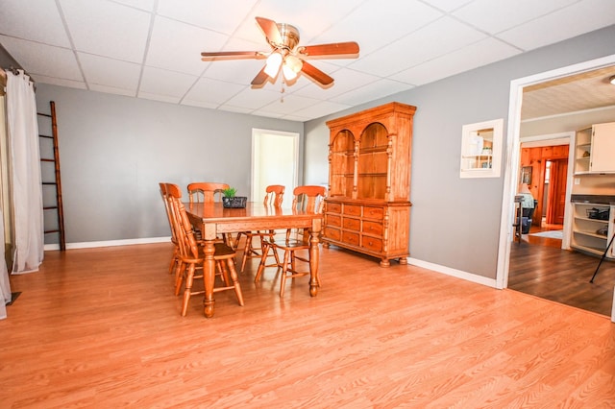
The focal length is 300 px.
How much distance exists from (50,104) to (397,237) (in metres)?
5.35

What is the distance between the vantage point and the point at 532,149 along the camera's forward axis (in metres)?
9.26

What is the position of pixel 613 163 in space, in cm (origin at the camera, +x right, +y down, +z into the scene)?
(492, -66, 485)

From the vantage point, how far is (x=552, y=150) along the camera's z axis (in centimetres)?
888

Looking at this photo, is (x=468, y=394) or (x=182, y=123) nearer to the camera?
(x=468, y=394)

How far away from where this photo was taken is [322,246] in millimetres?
5164

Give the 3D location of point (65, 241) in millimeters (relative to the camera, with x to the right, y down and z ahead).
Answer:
(-3706, 567, 4625)

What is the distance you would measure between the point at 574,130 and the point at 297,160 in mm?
5173

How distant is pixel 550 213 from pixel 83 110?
39.0 feet

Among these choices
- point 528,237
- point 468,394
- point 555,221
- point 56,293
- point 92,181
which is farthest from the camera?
point 555,221

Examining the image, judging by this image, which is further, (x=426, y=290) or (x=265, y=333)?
(x=426, y=290)

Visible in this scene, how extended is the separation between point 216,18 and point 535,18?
8.42 feet

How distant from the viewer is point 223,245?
9.63 ft

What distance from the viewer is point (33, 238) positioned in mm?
3488

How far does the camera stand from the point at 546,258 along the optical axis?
15.5ft

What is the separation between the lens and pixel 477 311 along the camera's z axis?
261 centimetres

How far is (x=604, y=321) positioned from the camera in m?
2.46

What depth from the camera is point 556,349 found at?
2010mm

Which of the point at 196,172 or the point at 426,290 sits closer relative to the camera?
the point at 426,290

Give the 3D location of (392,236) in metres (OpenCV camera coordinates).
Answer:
(1.14, 0.43, 4.04)

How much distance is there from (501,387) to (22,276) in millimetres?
4422

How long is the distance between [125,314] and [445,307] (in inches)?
106

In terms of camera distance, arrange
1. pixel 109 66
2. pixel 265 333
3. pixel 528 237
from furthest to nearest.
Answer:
pixel 528 237 > pixel 109 66 > pixel 265 333
